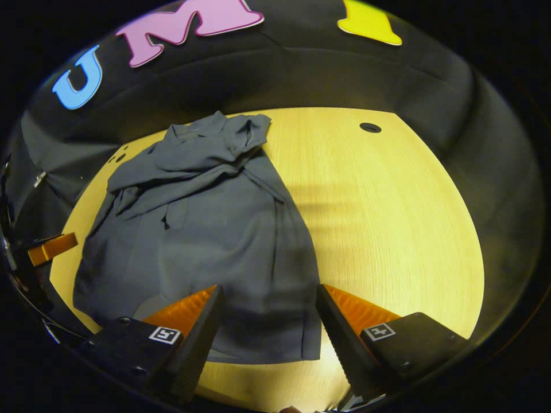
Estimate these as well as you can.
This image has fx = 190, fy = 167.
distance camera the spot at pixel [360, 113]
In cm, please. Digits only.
42.3
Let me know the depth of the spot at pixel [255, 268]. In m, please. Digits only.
0.202
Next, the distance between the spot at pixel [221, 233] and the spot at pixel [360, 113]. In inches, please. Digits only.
19.7
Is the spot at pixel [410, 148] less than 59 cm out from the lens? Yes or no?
yes
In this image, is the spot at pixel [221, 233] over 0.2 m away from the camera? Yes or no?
yes
